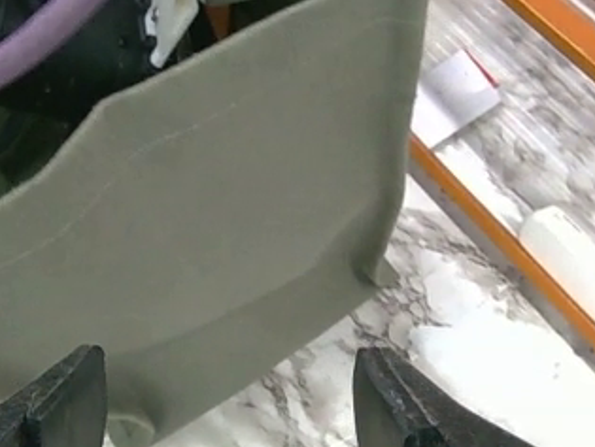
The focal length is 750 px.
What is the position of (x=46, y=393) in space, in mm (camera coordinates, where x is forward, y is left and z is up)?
(112, 39, -26)

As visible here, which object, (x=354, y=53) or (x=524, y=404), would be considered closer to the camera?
(x=354, y=53)

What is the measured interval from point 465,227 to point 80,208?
33.7 cm

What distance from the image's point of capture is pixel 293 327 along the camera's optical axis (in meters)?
0.46

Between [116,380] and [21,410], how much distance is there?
260mm

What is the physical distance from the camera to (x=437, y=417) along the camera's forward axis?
0.10 metres

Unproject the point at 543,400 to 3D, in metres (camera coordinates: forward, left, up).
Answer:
(0.463, -0.152, -0.111)

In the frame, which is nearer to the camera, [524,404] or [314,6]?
[314,6]

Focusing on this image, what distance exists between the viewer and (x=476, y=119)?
0.55 m

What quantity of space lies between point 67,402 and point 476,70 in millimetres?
476

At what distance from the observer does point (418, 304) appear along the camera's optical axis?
49.4cm

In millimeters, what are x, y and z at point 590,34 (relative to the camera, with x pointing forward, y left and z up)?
(380, -145, 93)

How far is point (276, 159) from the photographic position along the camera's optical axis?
0.918ft

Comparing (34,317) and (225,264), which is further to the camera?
(225,264)

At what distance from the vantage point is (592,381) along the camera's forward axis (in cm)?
46.6

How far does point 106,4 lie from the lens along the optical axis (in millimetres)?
279

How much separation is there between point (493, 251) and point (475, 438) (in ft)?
1.40

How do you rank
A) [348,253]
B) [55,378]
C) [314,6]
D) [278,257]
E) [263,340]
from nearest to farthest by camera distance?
1. [55,378]
2. [314,6]
3. [278,257]
4. [348,253]
5. [263,340]

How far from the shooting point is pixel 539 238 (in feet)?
1.55

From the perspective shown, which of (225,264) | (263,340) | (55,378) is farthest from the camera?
(263,340)

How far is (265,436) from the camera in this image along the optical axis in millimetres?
461
